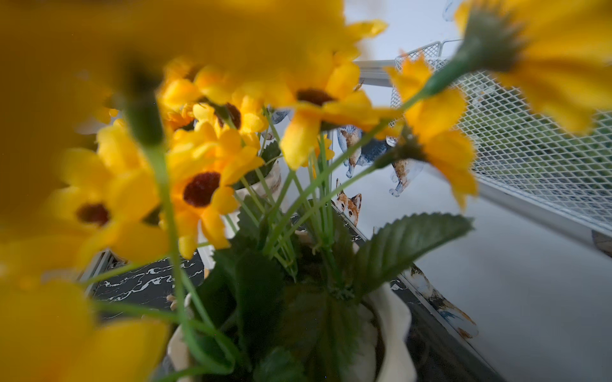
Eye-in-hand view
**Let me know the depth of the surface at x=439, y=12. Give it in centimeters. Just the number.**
33.9

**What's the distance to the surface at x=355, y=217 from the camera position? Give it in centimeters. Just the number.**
69.3

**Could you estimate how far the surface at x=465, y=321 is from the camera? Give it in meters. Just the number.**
0.404

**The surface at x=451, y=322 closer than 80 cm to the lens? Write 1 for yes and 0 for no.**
1

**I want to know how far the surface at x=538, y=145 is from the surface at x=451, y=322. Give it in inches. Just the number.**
15.5

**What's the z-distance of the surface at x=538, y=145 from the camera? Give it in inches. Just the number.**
7.1

